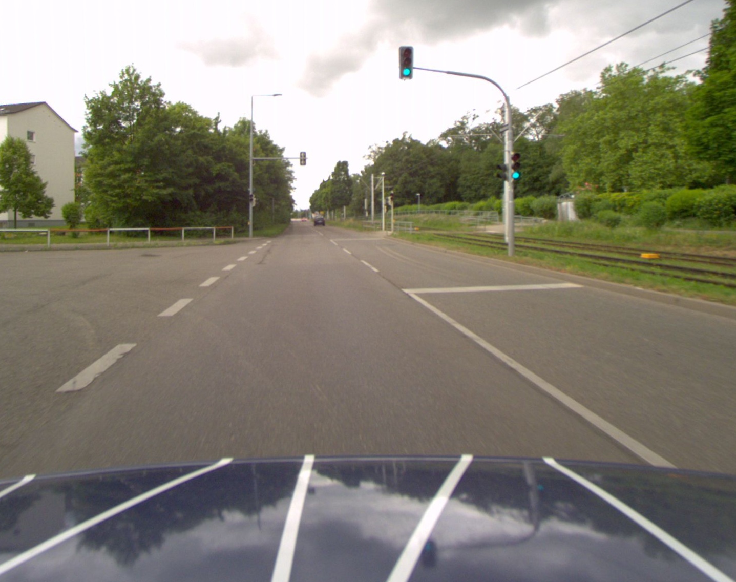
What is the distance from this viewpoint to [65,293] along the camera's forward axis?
9742 millimetres

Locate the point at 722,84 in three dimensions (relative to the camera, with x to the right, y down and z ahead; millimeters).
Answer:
(12055, -7204, 16924)

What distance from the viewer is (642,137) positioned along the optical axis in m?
57.0

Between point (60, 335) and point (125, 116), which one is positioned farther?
point (125, 116)

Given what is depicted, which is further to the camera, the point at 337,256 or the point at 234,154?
the point at 234,154

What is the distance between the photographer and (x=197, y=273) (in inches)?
515

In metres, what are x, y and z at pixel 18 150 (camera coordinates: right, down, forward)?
(-32.17, -12.60, 37.63)

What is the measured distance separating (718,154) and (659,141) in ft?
147

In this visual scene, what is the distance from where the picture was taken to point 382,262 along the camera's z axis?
1592 cm

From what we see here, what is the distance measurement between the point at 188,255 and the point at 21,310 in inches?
430

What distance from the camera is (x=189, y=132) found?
3072 cm

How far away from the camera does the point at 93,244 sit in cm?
2411

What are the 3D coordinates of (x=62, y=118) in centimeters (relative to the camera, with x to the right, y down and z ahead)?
(-3907, -2168, 5247)

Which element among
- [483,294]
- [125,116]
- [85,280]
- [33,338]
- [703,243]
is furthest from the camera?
[125,116]

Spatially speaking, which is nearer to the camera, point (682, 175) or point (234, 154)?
point (234, 154)

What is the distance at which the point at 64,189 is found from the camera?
178ft

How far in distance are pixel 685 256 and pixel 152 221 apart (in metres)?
31.1

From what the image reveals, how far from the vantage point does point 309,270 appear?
44.4 ft

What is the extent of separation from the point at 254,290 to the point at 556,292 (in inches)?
247

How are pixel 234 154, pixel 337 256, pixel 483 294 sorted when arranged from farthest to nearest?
pixel 234 154 > pixel 337 256 > pixel 483 294

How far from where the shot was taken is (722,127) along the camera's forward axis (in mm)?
17017

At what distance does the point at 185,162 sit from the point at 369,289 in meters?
23.3

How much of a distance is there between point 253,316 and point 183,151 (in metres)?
29.1
